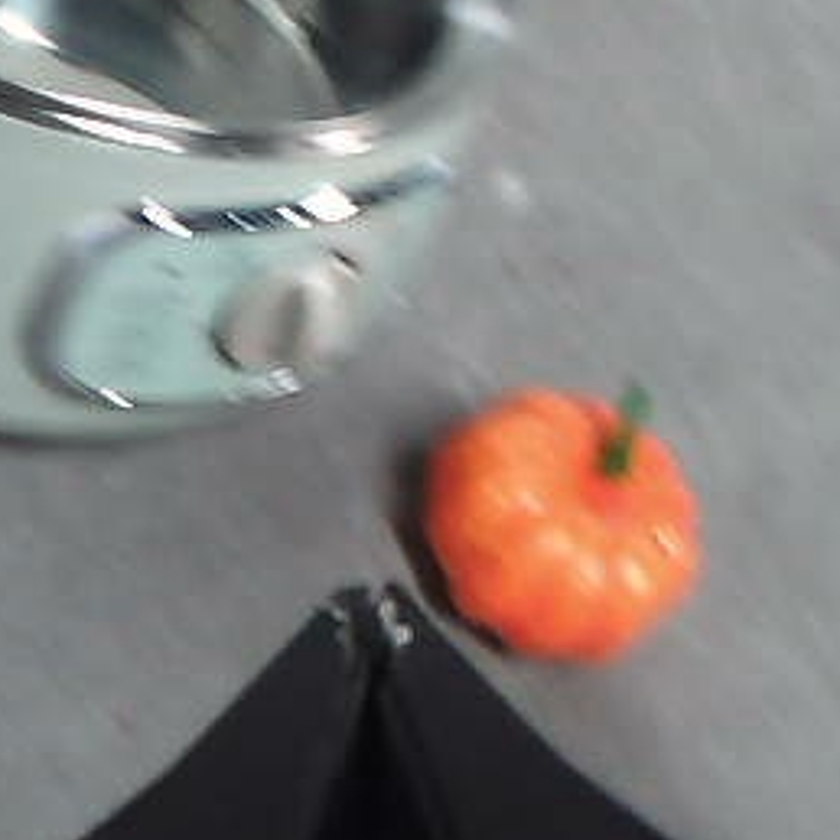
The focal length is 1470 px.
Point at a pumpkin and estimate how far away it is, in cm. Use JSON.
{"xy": [564, 522], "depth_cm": 43.1}
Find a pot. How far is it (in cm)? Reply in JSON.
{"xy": [4, 11], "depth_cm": 51.9}
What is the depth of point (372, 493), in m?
0.469
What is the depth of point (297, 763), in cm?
9.6
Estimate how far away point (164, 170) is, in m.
0.332
